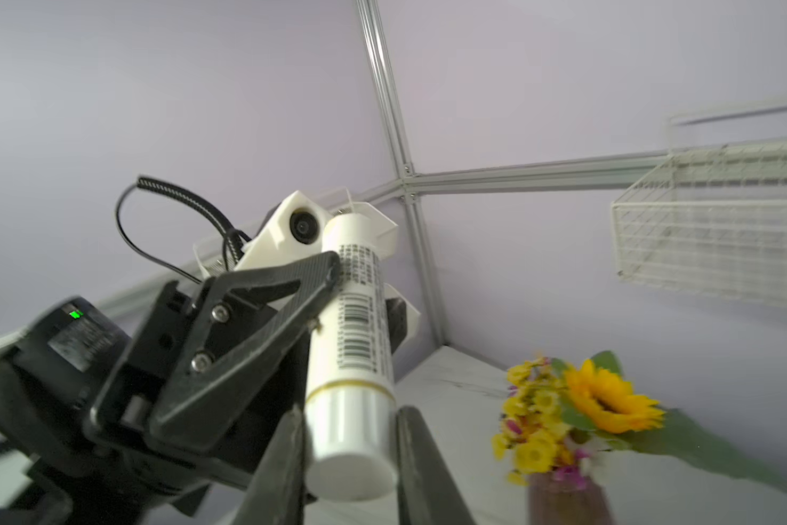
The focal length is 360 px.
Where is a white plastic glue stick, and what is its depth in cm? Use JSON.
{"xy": [348, 398], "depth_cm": 8.6}
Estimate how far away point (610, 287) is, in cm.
55.2
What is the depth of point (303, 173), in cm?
73.6
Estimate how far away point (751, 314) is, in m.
0.428
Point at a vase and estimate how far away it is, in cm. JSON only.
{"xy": [572, 524], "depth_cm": 34.9}
